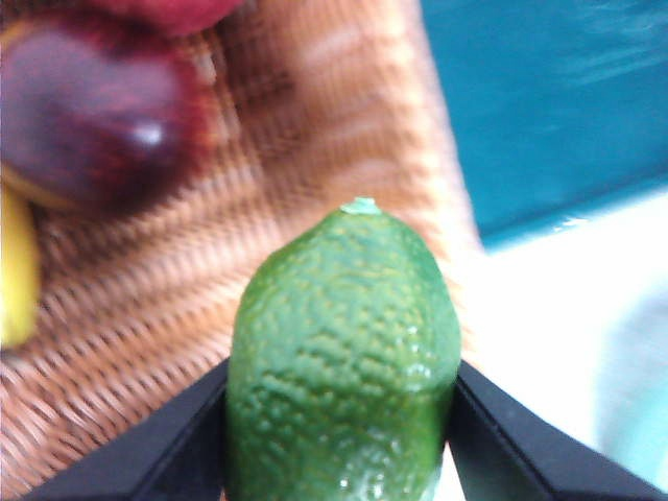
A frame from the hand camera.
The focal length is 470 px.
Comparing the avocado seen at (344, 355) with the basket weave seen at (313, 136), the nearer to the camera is the avocado.
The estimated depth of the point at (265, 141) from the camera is 8 inches.
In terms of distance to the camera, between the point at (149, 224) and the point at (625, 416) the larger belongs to the point at (625, 416).
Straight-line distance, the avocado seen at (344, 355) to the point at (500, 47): 8 inches.
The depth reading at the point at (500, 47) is 9 inches.
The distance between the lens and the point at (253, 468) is 3 inches.
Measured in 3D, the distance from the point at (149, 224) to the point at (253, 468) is 5 inches.
